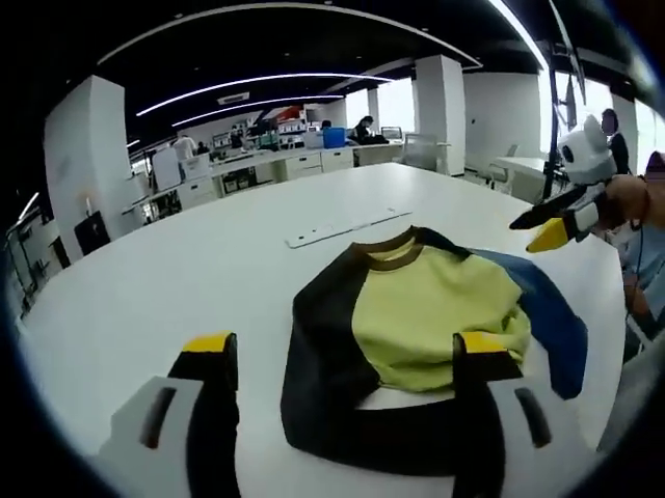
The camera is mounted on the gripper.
- Between point (388, 150) and point (510, 172), what's the distance, in centimeters?
- Approximately 181.2 centimeters
- Tell me if point (510, 172) is farther away than point (388, 150). Yes or no?
- No
- What is the depth value of point (472, 122), in centimeters?
- Approximately 395.4 centimeters
